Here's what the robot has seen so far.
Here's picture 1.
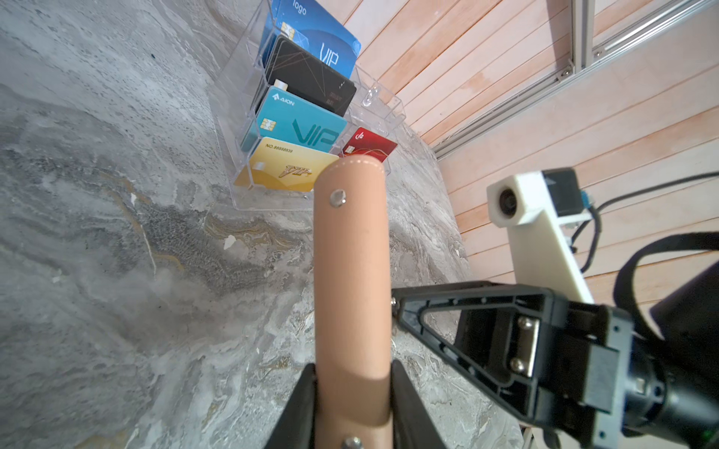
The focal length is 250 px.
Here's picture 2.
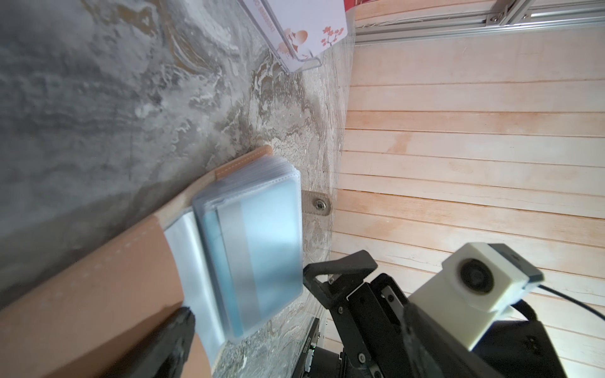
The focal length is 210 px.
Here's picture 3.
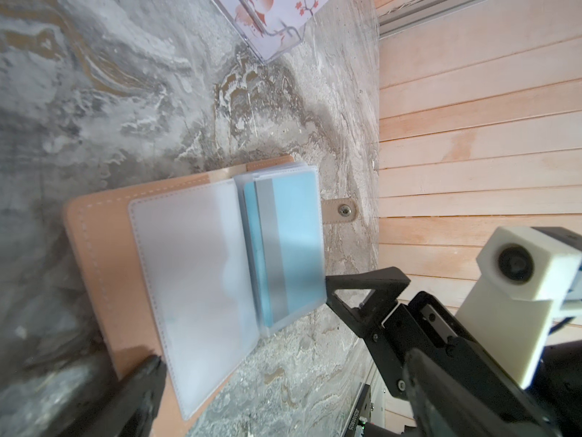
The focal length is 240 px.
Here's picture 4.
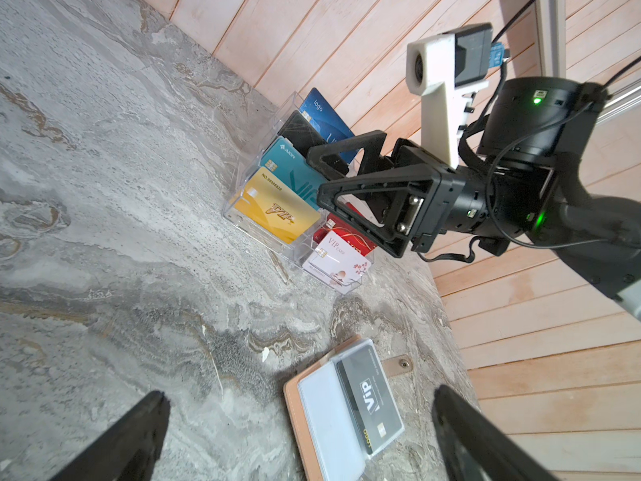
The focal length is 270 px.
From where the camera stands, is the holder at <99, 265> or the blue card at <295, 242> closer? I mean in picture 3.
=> The holder.
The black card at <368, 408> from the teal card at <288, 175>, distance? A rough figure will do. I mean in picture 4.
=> 24 cm.
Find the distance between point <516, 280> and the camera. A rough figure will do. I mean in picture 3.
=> 14 cm.
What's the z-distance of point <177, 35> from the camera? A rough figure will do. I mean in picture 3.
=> 12 cm.
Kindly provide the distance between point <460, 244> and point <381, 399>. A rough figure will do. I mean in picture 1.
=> 65 cm.
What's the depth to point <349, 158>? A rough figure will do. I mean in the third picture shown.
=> 37 cm.
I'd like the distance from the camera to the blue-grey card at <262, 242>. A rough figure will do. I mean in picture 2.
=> 12 cm.
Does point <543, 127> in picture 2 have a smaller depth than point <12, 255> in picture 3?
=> No.
